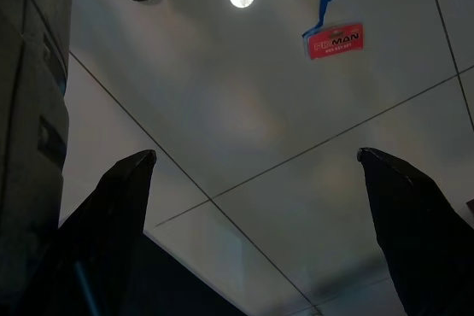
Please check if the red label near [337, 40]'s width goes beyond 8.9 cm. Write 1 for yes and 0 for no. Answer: 0
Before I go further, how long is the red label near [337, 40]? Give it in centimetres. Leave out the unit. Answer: 9.3
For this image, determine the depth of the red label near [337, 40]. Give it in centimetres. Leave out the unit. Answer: 59.2
